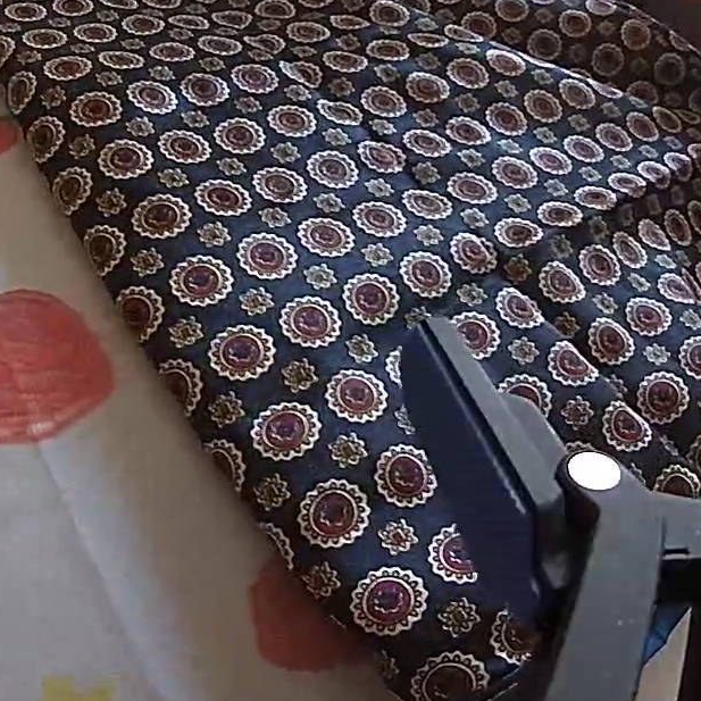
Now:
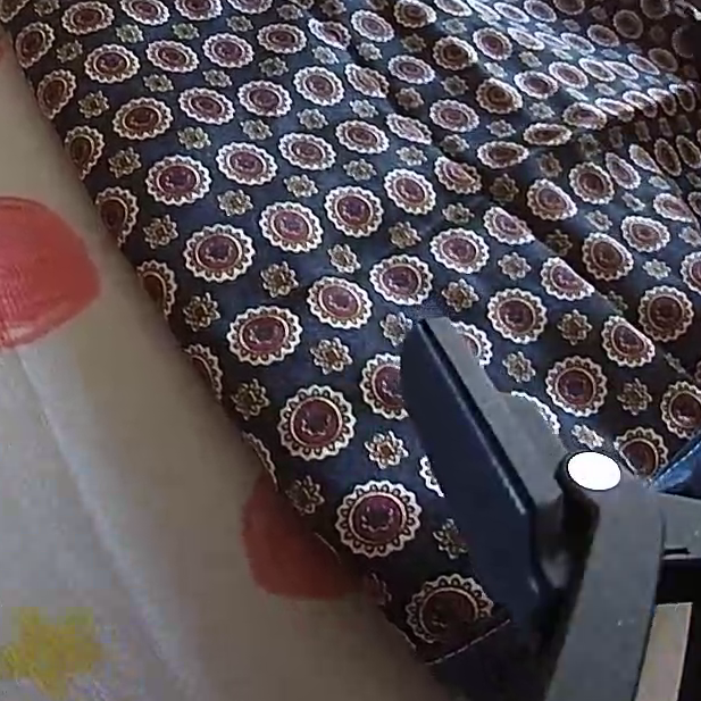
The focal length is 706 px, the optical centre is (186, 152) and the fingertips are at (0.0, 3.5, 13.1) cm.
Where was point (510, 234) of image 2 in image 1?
[521, 317]
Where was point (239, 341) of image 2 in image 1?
[262, 437]
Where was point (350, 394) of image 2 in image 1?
[365, 486]
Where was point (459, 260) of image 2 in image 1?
[471, 345]
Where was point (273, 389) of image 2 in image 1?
[293, 482]
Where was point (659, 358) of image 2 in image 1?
[655, 442]
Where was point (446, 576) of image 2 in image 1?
[448, 652]
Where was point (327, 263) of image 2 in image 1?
[345, 354]
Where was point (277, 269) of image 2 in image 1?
[298, 366]
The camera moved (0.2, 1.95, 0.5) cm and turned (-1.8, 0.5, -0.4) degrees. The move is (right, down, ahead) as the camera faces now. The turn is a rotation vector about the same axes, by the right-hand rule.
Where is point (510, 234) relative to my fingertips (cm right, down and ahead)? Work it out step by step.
In image 1: (521, 317)
Lens distortion: too large to triangulate
Depth by eye ≈ 16.9 cm
Right of the camera ≈ 8.5 cm
Down from the camera ≈ 2.1 cm
Offset = (right, down, depth) - fingertips = (8.5, 2.1, 16.9) - (0.0, 3.5, 13.1) = (8.5, -1.4, 3.8) cm
Would closing now pinch that exact spot? no
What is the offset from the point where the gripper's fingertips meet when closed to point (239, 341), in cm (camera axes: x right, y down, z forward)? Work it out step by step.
In image 1: (262, 437)
Lens distortion: too large to triangulate
Depth by eye ≈ 14.5 cm
Right of the camera = (x - centre x) × depth / focal length = (239 - 186) × 14.5 / 706 = 1.1 cm
Down from the camera = (y - centre y) × depth / focal length = (341 - 152) × 14.5 / 706 = 3.9 cm
Offset = (right, down, depth) - fingertips = (1.1, 3.9, 14.5) - (0.0, 3.5, 13.1) = (1.1, 0.4, 1.4) cm
Would closing now pinch that exact spot? maybe
